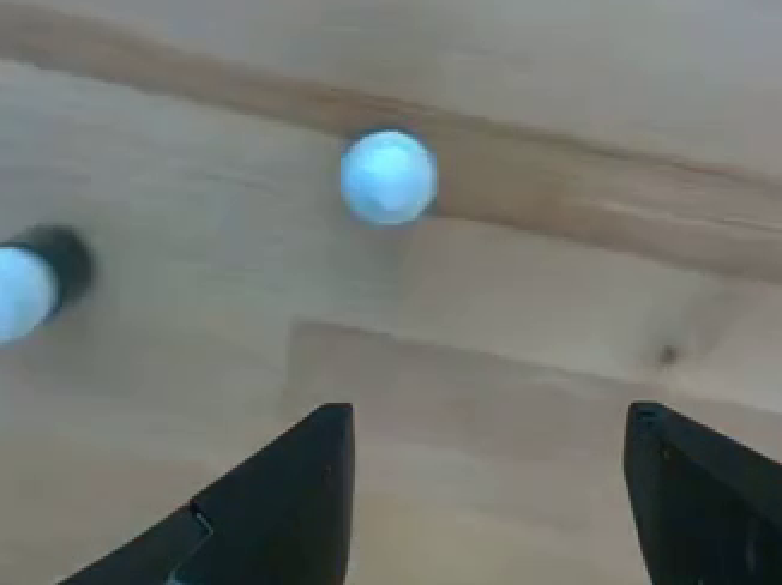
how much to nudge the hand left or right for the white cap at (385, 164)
Left 19 millimeters

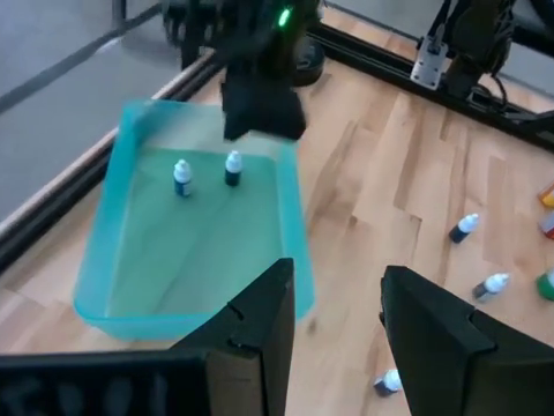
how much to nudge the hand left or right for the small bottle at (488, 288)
Right 189 millimeters

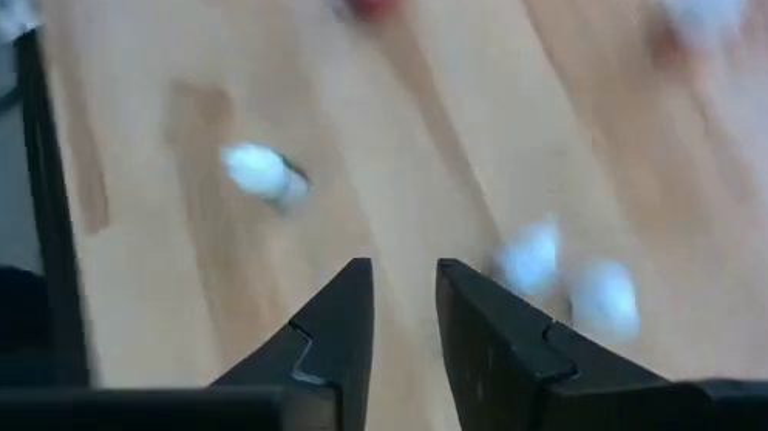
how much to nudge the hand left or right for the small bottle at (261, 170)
Left 49 millimeters

